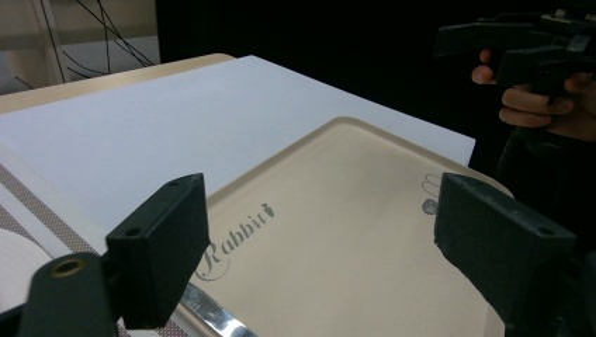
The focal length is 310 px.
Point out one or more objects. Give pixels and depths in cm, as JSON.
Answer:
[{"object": "tray", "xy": [352, 274], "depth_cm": 26.7}]

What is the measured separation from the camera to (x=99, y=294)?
5.3 centimetres

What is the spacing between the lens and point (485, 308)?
0.867 feet

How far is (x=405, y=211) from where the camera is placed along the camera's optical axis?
1.154 feet

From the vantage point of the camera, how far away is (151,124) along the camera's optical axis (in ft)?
1.34

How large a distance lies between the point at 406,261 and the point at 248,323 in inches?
6.27

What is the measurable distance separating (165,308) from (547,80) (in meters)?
0.33

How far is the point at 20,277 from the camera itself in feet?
0.62

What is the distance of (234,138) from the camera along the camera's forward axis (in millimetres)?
416

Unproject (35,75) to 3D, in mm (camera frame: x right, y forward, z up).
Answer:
(-1375, 1586, 492)

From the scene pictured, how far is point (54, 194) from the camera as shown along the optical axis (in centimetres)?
28.3

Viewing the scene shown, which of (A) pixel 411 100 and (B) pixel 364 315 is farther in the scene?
(A) pixel 411 100

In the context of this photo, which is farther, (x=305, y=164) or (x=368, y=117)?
(x=368, y=117)

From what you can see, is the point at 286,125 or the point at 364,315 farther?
the point at 286,125

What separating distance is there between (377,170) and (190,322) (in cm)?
28.7

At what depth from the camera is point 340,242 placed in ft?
0.97

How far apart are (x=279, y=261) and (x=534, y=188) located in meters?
0.36

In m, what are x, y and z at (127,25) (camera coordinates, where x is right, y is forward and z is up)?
(-0.927, 1.640, 0.775)
